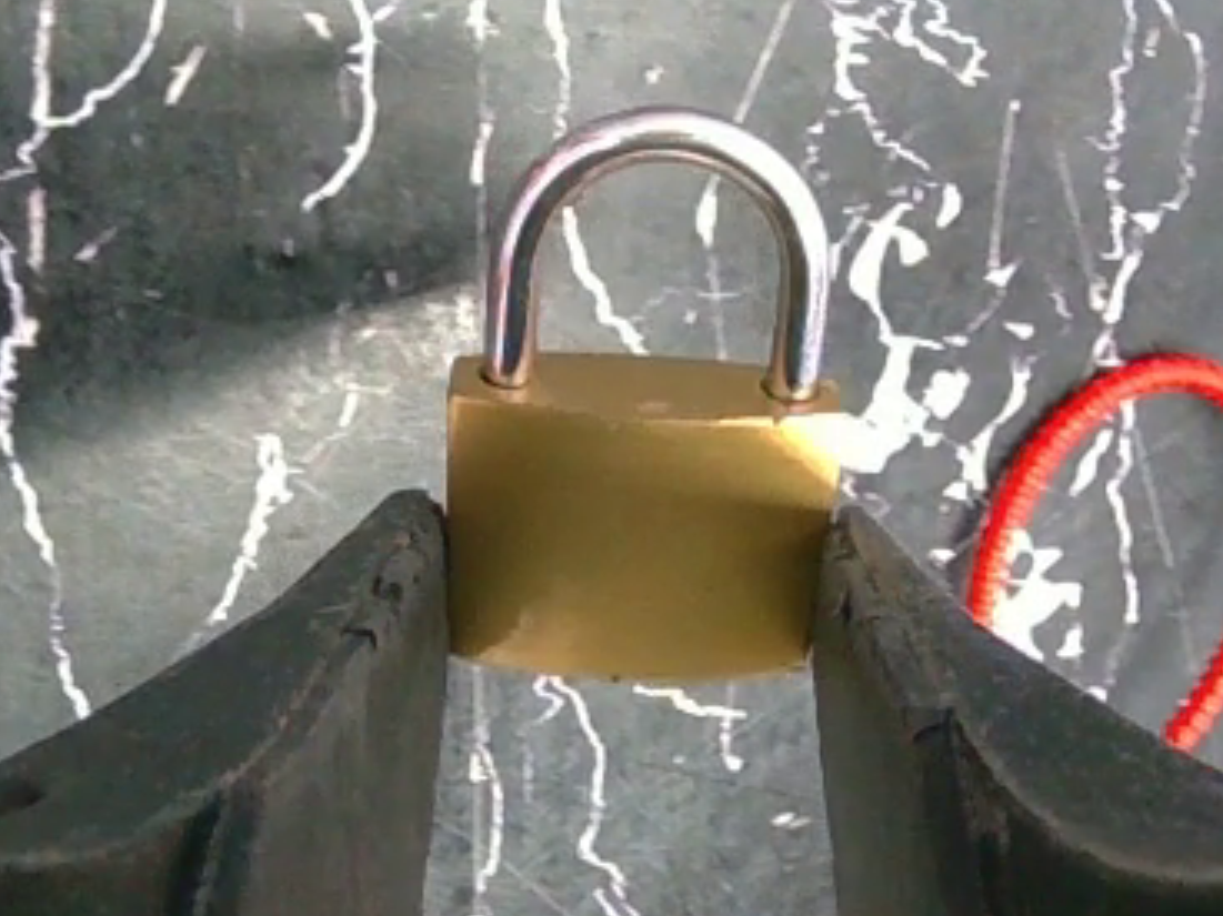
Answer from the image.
Does the brass padlock have a width below 6 cm? (yes/no) Yes
In this photo, which way must the brass padlock travel vertically to reach the steel shackle: up or down? Up
